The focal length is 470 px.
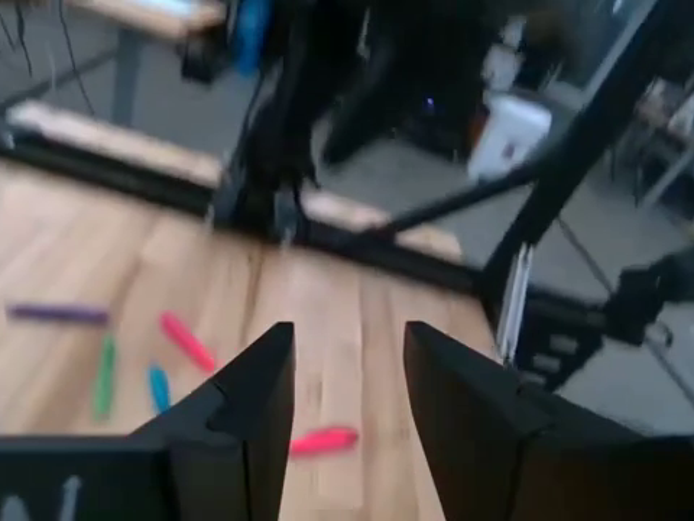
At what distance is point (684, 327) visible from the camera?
3113 mm

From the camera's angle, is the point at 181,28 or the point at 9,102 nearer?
the point at 181,28

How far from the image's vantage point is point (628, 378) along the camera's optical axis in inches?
94.35

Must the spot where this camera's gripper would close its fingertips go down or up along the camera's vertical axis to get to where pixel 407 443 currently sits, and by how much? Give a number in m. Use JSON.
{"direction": "down", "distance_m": 0.159}

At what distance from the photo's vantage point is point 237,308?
0.521 meters

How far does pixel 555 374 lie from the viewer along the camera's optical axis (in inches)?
31.10

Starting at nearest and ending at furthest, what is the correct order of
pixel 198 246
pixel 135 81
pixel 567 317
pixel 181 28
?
pixel 198 246
pixel 567 317
pixel 181 28
pixel 135 81

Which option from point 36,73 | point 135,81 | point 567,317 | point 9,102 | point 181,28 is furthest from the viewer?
point 36,73

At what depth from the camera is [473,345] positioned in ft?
2.079

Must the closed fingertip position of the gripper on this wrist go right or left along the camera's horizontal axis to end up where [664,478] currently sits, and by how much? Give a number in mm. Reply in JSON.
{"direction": "right", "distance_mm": 25}

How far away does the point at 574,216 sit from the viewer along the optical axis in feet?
13.362

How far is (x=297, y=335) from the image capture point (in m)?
0.524

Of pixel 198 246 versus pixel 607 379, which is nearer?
pixel 198 246

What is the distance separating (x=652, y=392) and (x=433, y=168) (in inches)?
83.68

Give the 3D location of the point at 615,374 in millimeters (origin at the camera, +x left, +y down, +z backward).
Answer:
(-1311, 559, -2387)

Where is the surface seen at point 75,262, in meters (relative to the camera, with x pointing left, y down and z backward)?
(0.295, 0.002, -0.485)

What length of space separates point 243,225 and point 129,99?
5.724 ft

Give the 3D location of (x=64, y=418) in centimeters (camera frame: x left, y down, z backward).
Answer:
(22.4, 12.6, -35.1)

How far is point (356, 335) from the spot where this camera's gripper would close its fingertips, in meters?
0.457

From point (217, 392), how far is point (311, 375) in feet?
1.405

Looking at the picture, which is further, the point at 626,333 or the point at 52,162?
the point at 626,333

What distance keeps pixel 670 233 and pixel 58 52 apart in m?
5.354

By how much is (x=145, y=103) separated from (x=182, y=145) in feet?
1.811

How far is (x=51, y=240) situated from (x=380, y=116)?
0.451m

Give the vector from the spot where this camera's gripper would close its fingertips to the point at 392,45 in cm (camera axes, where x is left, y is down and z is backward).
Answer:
(-1.7, -10.9, -8.5)

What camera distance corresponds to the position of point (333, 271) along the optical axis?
2.134 ft

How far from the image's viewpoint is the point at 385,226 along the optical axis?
2.180 feet
